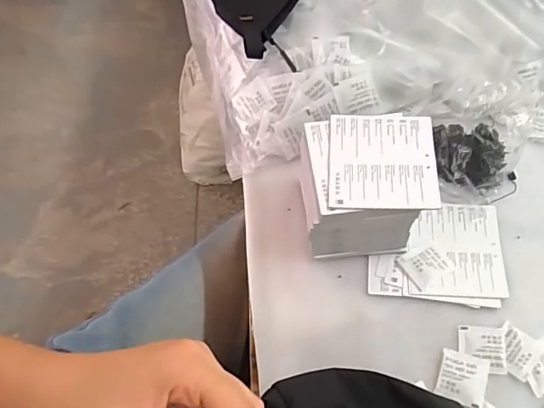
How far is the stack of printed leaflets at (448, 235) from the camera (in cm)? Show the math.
Edges: (368, 261), (504, 261)
Real size ≈ 13.1 cm
Apparent size = 504 - 368 = 136 px
Focal length ≈ 460 px
Distance = focal length * real size / apparent size = 460 * 13.1 / 136 = 44.3 cm
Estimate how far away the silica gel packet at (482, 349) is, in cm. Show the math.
Edges: (458, 350), (505, 350)
Real size ≈ 4.1 cm
Apparent size = 505 - 458 = 47 px
Distance = focal length * real size / apparent size = 460 * 4.1 / 47 = 40.1 cm
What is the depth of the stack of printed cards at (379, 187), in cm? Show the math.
Edges: (368, 115), (368, 256)
Real size ≈ 13.1 cm
Apparent size = 256 - 115 = 141 px
Distance = focal length * real size / apparent size = 460 * 13.1 / 141 = 42.7 cm
